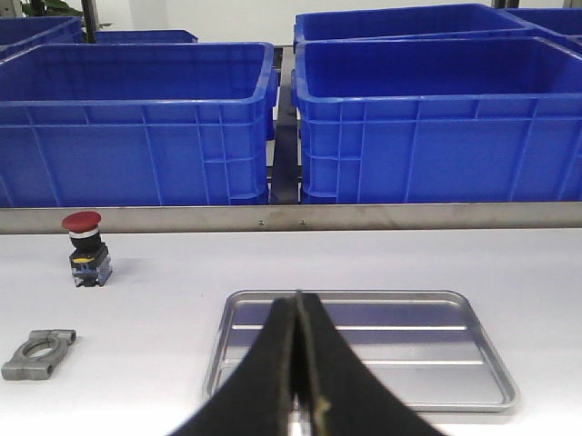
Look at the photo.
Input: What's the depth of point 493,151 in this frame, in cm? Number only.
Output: 56.2
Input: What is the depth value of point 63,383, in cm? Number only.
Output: 36.4
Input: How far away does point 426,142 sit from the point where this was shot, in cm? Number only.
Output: 55.8
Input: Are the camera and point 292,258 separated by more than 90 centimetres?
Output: No.
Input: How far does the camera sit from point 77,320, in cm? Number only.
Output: 44.1
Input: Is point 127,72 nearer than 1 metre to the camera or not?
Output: Yes.
